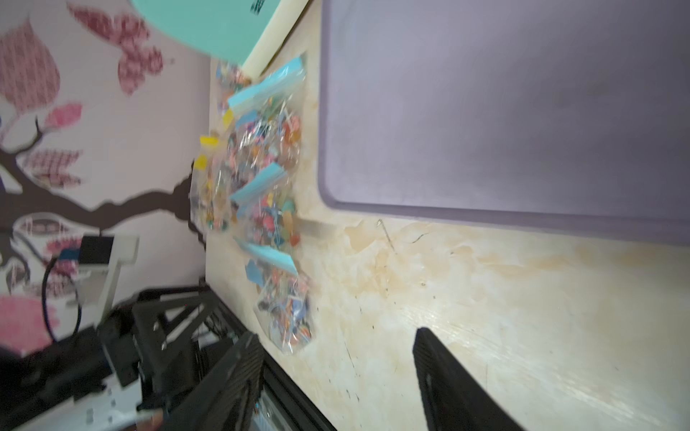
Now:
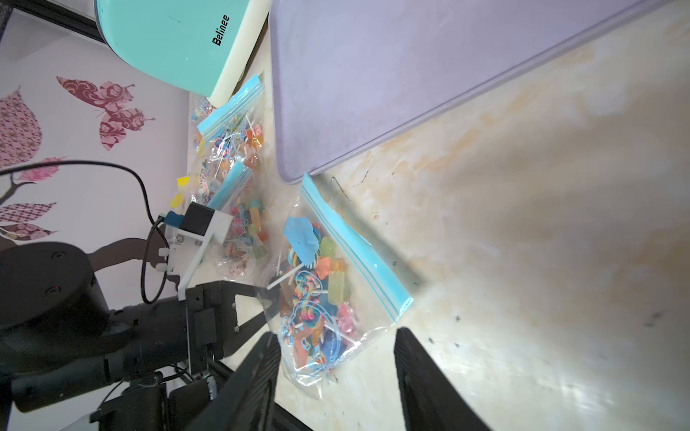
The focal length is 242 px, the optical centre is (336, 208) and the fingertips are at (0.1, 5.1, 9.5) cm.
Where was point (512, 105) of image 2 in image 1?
[618, 256]
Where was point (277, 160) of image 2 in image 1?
[318, 172]
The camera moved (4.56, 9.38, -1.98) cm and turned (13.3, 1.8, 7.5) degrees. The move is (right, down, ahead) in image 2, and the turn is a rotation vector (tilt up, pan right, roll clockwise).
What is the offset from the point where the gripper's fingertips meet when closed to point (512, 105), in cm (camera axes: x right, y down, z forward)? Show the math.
Same point in image 1: (618, 256)
Lens distortion: small
Corrected for the turn = (618, 256) rotated by (-13.3, -1.8, -7.5) degrees = (623, 276)
Parallax in y = 276 - 105 = 171 px
Pixels from centre = 276 - 208 = 68 px
Depth = (focal length * move down - pixels from centre * move ahead) / parallax = (242 * 9.38 - 68 * (-1.98)) / 171 = (2269.96 - (-134.64)) / 171 = 2404.6 / 171 = 14.1 cm
Right of the camera ~ 10.3 cm
Down from the camera ~ -5.6 cm
Offset = (right, down, depth) - fingertips = (10.3, -5.6, 14.1) - (0.1, 5.1, 9.5) = (10.2, -10.7, 4.6) cm
Is that point where the fingertips would close? no
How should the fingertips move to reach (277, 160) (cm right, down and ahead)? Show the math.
Same point in image 1: (318, 172)
Lens distortion: small
Corrected for the turn = (318, 172) rotated by (-13.3, -1.8, -7.5) degrees = (310, 231)
Parallax in y = 231 - 160 = 71 px
Pixels from centre = 231 - 208 = 23 px
Depth = (focal length * move down - pixels from centre * move ahead) / parallax = (242 * 9.38 - 23 * (-1.98)) / 71 = (2269.96 - (-45.54)) / 71 = 2315.5 / 71 = 32.6 cm
Right of the camera ~ -8.0 cm
Down from the camera ~ -6.1 cm
Offset = (right, down, depth) - fingertips = (-8.0, -6.1, 32.6) - (0.1, 5.1, 9.5) = (-8.1, -11.2, 23.1) cm
Is that point where the fingertips would close? no
